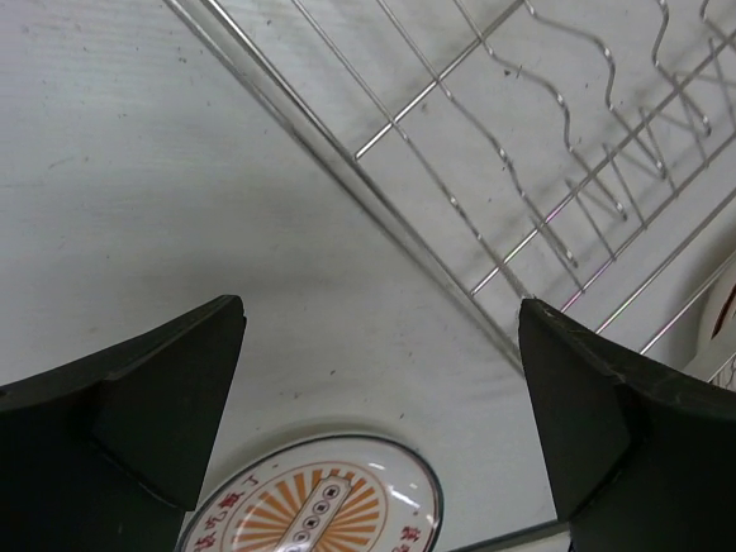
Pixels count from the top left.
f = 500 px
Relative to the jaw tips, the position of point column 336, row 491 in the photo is lower.
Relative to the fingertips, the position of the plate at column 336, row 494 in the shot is lower.
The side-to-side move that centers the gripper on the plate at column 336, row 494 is 1.3 in left.
